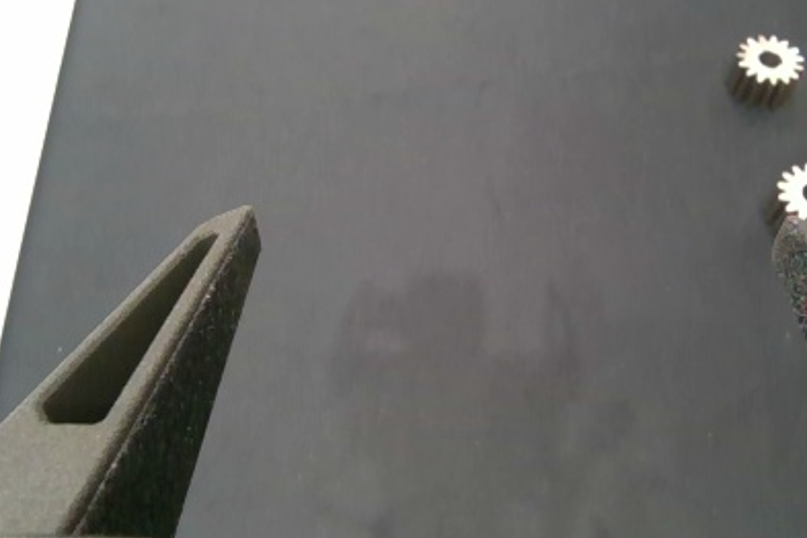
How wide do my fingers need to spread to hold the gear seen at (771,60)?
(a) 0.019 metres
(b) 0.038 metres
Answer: b
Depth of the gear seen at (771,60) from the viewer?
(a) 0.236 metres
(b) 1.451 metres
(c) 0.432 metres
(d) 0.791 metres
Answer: c
